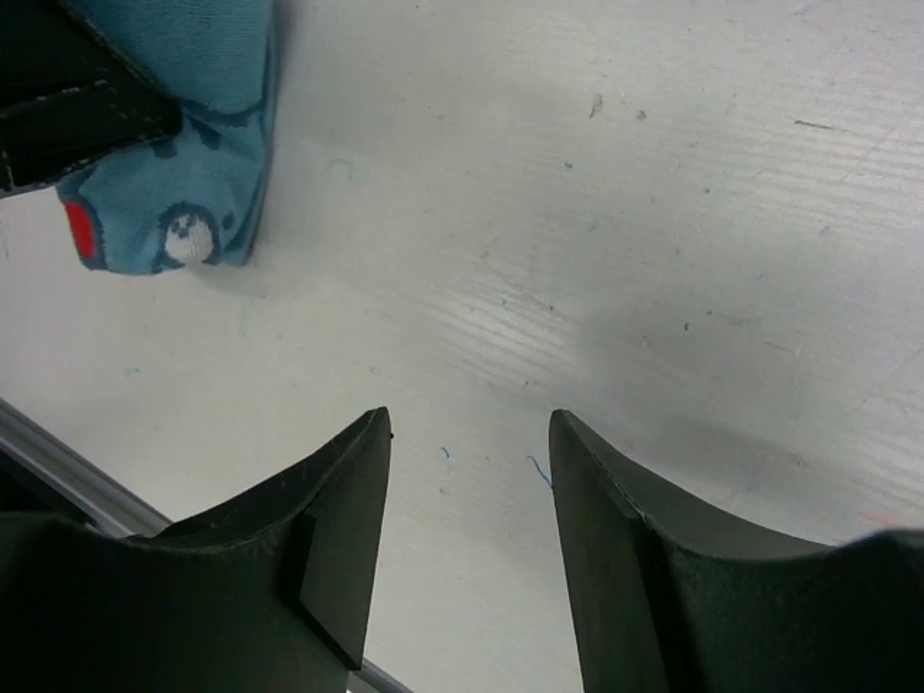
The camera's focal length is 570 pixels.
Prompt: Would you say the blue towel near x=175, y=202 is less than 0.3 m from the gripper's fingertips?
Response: yes

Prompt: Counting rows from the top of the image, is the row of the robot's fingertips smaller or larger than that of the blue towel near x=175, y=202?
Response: larger

